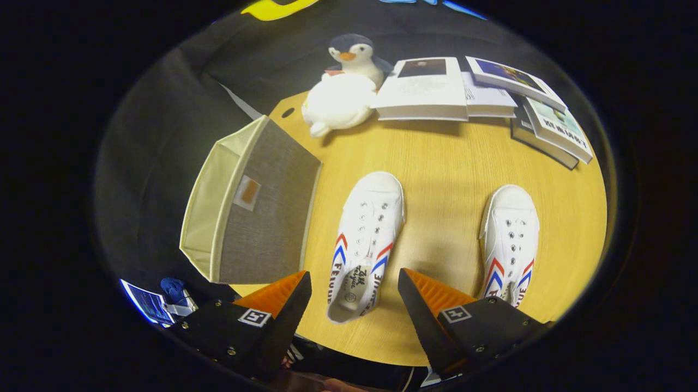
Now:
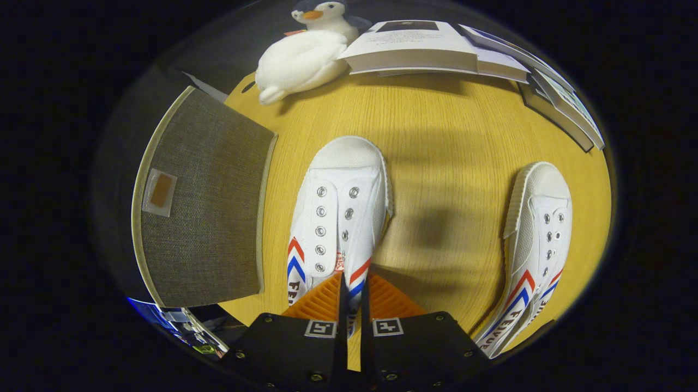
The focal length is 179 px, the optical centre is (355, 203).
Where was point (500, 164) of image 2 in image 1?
[480, 188]
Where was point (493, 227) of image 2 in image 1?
[472, 231]
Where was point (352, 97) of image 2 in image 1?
[379, 137]
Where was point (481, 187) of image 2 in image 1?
[464, 204]
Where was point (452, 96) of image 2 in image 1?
[451, 138]
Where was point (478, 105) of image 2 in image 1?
[470, 144]
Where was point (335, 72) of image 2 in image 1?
[367, 115]
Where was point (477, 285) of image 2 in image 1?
[463, 270]
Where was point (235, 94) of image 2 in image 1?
[275, 117]
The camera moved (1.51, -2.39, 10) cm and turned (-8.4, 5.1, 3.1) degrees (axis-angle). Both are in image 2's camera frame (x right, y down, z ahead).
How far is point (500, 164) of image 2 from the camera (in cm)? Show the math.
Match in image 1: (480, 188)
Lens distortion: too large to triangulate
Depth by eye ≈ 14.6 cm
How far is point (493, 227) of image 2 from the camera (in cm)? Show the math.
Match in image 1: (472, 231)
Lens distortion: too large to triangulate
Depth by eye ≈ 14.2 cm
